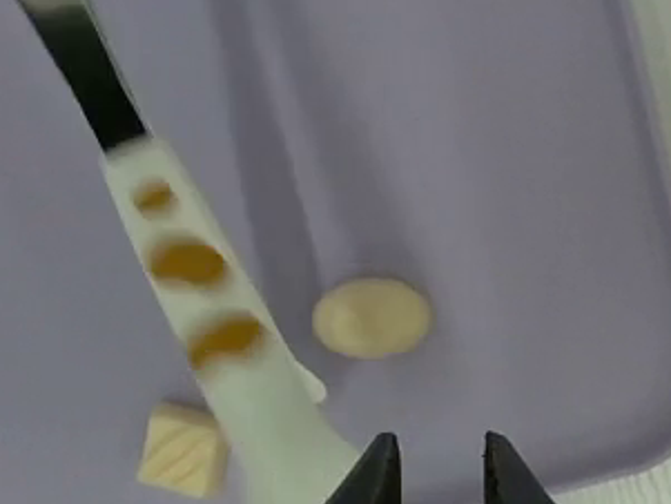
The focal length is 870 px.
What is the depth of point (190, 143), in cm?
29.4
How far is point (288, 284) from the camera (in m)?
0.295
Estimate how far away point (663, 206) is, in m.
0.293
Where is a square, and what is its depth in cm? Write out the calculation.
Position in the image: (183, 449)
Edge pixels: (178, 491), (194, 408)
Size in pixels = sqrt((194 - 178)^2 + (491 - 408)^2) = 85 px
Real size: about 2.7 cm
Distance = focal length * real size / size in pixels = 870 * 2.7 / 85 = 27.6 cm
